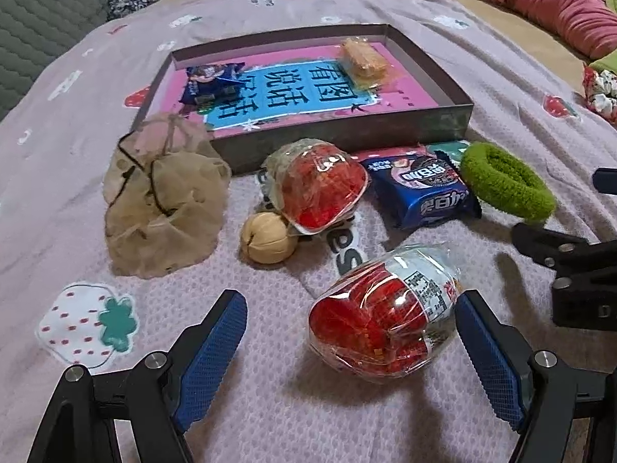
Q: is the blue cookie packet @ [420, 189] thinner than 0.11 m across
Write 1 for yes and 0 for no.
A: 1
Q: Could you estimate how far the blue cookie packet @ [420, 189] is from the camera? Tell me briefly.
A: Along the camera's viewing axis, the blue cookie packet @ [420, 189] is 0.186 m out.
